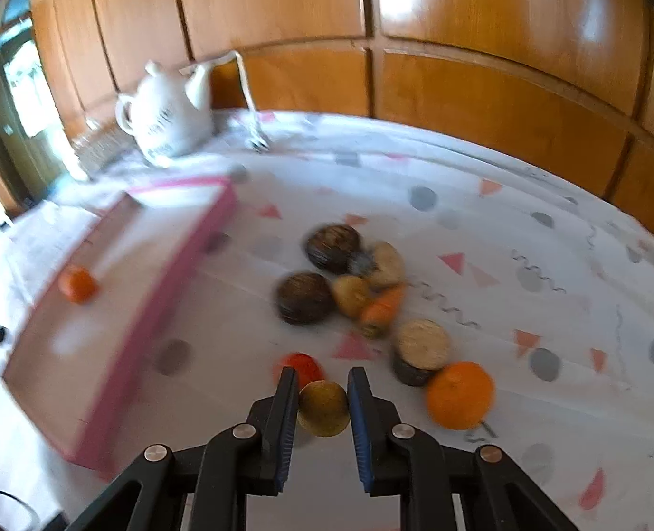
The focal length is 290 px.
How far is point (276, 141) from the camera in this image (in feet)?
1.44

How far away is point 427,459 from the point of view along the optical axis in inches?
2.37

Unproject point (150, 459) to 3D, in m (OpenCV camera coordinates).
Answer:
(-0.048, 0.051, 0.055)

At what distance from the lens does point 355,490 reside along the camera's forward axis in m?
0.13

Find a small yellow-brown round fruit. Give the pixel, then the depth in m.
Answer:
[323, 408], 0.104 m

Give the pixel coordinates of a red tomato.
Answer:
(303,367)

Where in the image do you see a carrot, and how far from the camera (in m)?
(382, 306), 0.199 m

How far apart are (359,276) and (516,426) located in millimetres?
160

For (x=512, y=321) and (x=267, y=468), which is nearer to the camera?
(x=267, y=468)

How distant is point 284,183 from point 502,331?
10.87 inches

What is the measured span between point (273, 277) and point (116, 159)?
653mm

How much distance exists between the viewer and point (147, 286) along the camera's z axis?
23.9 centimetres

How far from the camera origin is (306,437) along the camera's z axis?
15.3 centimetres

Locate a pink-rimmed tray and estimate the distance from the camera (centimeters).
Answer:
[158,308], 20.4 centimeters

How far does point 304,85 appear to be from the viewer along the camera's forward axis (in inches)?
16.75

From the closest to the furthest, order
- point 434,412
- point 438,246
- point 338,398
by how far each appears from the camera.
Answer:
point 338,398 → point 434,412 → point 438,246

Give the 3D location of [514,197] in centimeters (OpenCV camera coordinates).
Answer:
(20.1, -7.9, 26.4)

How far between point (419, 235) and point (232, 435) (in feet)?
0.81

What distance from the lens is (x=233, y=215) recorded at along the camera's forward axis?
11.88 inches

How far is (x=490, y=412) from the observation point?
15.4 cm

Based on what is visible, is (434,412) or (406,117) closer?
(434,412)
